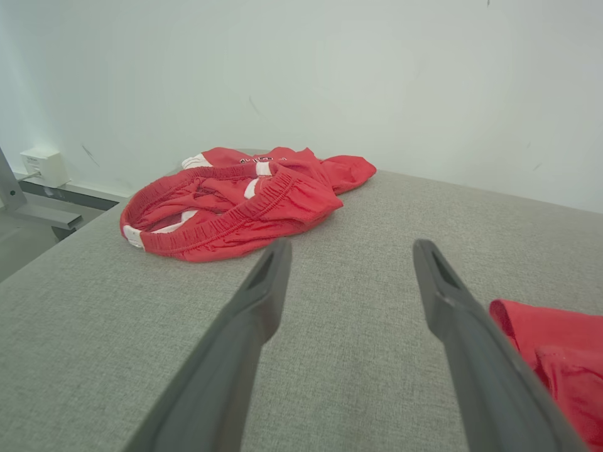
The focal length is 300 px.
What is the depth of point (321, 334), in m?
0.208
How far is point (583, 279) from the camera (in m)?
0.273
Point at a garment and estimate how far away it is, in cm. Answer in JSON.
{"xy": [211, 212], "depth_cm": 28.7}
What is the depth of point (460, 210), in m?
0.362
